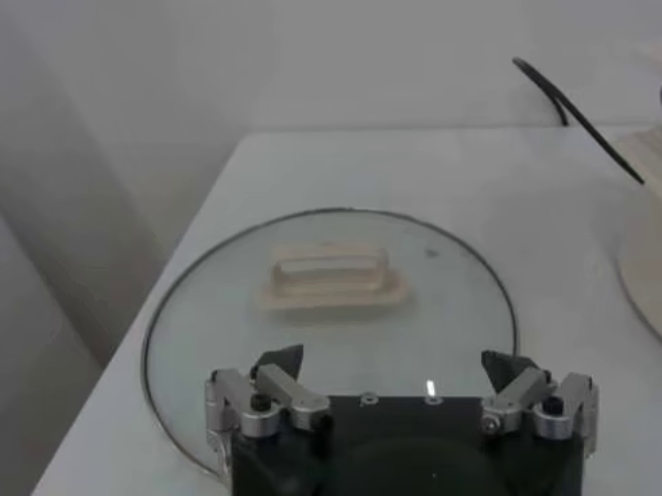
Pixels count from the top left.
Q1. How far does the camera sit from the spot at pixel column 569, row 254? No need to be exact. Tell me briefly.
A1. Roughly 15 inches from the viewpoint.

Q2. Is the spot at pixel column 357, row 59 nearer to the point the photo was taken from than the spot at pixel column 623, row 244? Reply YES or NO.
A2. NO.

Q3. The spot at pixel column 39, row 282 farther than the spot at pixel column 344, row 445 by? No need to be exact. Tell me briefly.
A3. Estimated 20 inches.

